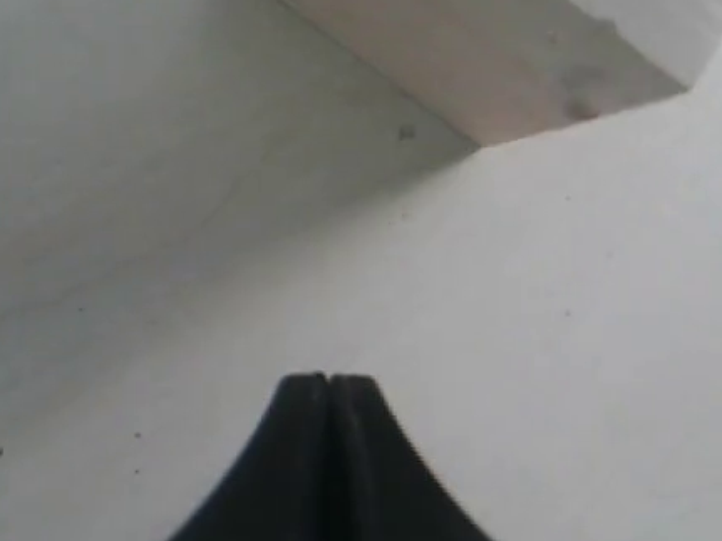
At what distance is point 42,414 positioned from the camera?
0.183 m

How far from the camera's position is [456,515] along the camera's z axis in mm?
84

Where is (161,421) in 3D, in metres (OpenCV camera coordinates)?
(-0.046, 0.034, 0.189)

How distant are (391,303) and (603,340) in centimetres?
5.8

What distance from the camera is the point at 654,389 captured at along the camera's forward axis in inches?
8.74

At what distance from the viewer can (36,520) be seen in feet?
0.601

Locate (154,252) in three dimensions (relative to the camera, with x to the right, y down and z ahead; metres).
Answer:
(-0.047, -0.004, 0.188)

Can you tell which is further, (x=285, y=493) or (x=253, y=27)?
(x=253, y=27)

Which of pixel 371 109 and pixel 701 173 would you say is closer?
pixel 371 109

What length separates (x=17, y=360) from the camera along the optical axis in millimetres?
181

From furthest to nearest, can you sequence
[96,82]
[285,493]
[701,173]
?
[701,173] > [96,82] > [285,493]

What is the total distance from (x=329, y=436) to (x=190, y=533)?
0.082 ft

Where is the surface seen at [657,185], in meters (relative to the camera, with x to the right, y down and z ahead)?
(0.078, -0.023, 0.221)

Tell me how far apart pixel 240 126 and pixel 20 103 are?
4.9cm

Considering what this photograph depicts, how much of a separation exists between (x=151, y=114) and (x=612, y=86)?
0.102m

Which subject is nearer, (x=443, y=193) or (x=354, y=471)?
(x=354, y=471)

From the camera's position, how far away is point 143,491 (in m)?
0.189

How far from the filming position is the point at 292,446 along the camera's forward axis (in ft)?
0.311

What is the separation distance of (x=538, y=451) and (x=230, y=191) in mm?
101

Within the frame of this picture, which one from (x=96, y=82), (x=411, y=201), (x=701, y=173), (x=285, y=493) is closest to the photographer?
(x=285, y=493)

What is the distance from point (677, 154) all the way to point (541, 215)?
4.2 cm

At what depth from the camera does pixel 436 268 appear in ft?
0.675

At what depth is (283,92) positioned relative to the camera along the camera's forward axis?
0.639ft
